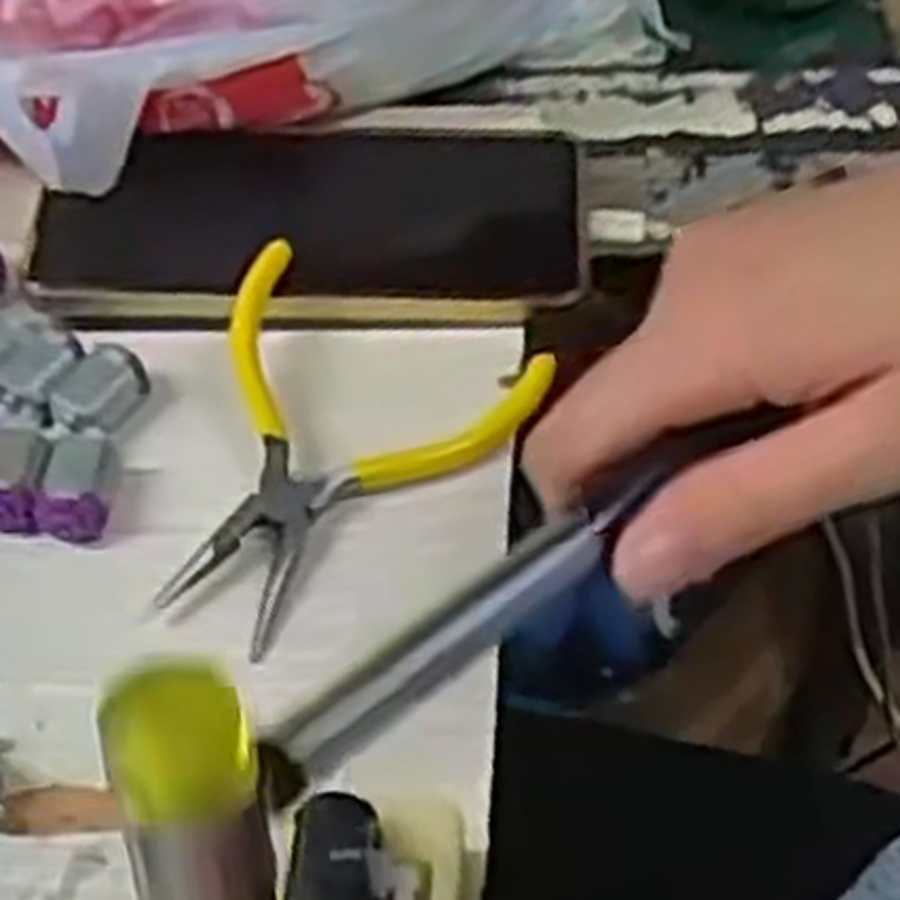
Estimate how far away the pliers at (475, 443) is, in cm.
43.4
